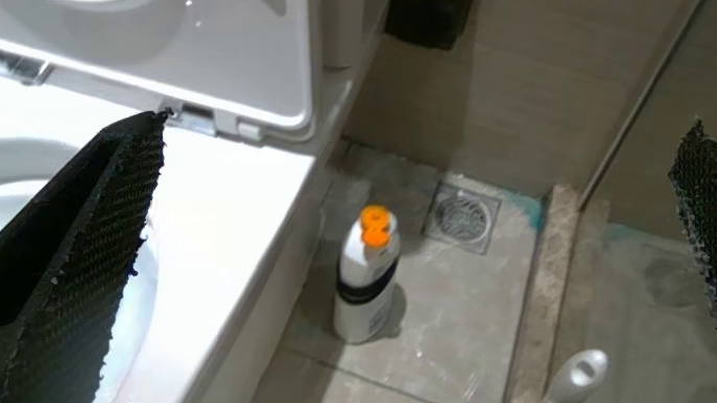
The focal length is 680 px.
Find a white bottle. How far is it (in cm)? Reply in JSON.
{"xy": [367, 266], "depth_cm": 73.4}
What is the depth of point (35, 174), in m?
0.617
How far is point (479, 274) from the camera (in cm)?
97.8
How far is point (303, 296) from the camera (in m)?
0.944
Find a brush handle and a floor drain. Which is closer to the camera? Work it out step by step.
Brush handle: pixel (583, 373), depth ≈ 46.6 cm
Floor drain: pixel (461, 215), depth ≈ 102.7 cm
Compare the depths: 46.6 < 102.7
Answer: brush handle
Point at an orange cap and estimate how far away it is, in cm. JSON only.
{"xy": [377, 218], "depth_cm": 72.3}
